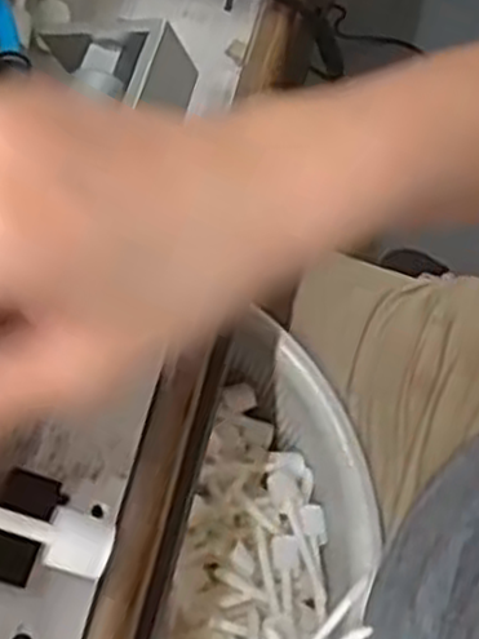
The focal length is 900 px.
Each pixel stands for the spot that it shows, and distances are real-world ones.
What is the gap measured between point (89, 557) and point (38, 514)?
0.91 inches

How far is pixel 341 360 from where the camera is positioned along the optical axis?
57.6cm

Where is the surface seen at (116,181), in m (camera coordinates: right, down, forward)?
(-0.028, -0.031, 0.201)

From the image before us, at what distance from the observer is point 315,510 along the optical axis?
584 millimetres

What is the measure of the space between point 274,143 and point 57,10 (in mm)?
266

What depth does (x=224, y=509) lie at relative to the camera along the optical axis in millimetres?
570

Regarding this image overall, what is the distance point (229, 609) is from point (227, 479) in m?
0.081

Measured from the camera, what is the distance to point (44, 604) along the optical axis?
0.346m

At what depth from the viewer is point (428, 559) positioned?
425mm

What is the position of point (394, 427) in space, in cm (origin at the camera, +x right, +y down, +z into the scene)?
(9.1, 6.2, 54.7)

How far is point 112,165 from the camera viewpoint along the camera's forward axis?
0.202 meters

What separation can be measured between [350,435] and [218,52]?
249 mm

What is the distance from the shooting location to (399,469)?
0.539 metres

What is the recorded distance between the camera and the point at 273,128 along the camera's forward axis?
0.233 metres

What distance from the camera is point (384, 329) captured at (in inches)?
22.49

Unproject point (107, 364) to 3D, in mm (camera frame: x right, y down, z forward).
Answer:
(-31, 10, 219)

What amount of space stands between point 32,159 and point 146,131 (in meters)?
0.031
